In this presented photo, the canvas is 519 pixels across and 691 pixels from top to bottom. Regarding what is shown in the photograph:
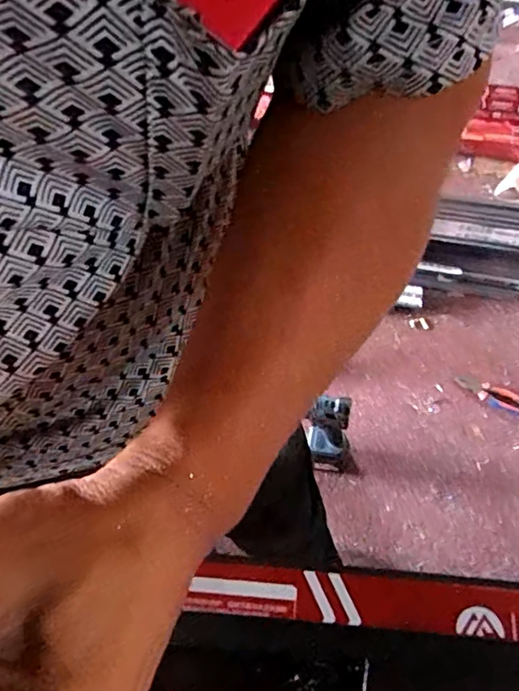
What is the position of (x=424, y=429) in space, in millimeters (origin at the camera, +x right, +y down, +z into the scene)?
(394, 200, 1274)

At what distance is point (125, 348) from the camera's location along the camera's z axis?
30.8 cm

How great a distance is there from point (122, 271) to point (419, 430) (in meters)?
1.127

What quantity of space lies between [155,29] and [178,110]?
0.027m

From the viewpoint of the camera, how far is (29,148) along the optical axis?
0.647ft

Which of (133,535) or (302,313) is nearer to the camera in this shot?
(133,535)

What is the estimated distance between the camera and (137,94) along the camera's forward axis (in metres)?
0.183

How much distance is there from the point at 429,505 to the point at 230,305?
106.9 centimetres

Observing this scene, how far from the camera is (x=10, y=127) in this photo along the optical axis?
18.8cm

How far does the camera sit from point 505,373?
4.317 feet

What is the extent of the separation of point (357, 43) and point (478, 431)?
1179 millimetres

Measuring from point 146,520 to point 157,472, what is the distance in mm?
19

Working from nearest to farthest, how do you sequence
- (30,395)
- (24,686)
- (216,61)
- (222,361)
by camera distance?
(24,686) < (216,61) < (222,361) < (30,395)

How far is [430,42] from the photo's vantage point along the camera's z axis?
0.211m

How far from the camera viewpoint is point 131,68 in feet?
0.571

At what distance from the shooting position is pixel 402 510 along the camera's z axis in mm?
1147

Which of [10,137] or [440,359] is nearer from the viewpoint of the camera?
[10,137]

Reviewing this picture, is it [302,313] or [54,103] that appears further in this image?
[302,313]

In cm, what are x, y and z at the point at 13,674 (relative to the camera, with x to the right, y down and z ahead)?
(-6.6, 8.9, 14.6)

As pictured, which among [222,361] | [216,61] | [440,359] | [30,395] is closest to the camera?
[216,61]

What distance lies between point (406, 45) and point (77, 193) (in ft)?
0.435

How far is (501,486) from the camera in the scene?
1.166 meters

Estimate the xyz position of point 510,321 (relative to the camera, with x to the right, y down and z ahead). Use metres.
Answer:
(0.642, -0.057, 1.384)
